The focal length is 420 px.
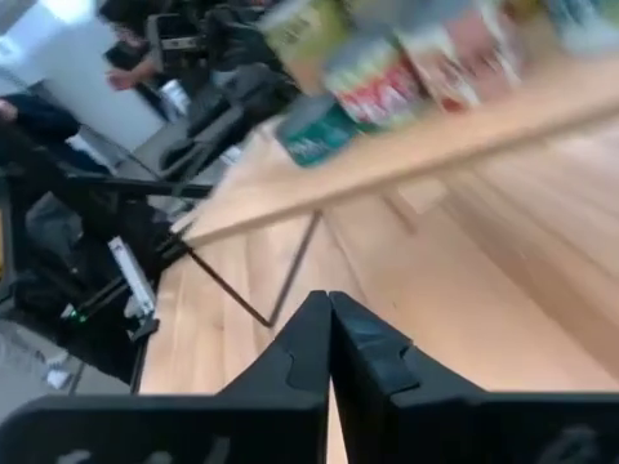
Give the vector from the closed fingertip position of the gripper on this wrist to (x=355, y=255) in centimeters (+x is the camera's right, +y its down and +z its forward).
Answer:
(4.5, 0.8, 36.9)

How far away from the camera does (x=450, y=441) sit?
4.2 centimetres

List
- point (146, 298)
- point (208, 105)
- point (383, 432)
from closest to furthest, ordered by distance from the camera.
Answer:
point (383, 432), point (146, 298), point (208, 105)

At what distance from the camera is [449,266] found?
38.5 cm

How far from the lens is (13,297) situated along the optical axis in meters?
0.773

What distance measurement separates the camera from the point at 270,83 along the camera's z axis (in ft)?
2.174

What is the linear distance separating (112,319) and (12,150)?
360mm

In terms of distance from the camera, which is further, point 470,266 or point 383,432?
point 470,266

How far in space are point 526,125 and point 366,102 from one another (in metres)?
0.107

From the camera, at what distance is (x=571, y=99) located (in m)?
0.219

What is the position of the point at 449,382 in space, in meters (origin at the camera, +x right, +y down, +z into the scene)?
(0.020, 0.022, 0.062)

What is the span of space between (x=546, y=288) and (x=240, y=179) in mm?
290

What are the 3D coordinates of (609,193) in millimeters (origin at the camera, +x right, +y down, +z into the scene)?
(240, -31, 343)

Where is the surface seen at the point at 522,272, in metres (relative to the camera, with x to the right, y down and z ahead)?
(0.169, 0.032, 0.337)

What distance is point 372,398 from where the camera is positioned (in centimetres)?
6.7

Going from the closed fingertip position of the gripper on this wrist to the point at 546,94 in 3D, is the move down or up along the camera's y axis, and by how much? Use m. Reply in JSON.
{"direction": "up", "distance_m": 0.095}

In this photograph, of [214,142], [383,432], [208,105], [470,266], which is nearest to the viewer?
[383,432]

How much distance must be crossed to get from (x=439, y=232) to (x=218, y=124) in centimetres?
80.1

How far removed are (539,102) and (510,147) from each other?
0.032 metres

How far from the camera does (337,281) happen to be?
0.465 m

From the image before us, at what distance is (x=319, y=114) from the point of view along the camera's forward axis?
327 mm

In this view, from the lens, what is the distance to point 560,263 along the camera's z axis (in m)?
0.324

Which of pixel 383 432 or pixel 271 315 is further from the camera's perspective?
pixel 271 315

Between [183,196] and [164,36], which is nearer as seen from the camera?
[164,36]

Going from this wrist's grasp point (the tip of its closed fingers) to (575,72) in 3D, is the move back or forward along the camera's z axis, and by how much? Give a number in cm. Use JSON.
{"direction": "forward", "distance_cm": 12.4}

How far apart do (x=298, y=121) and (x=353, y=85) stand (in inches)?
2.68

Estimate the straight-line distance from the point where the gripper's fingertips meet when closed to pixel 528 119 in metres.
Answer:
0.182
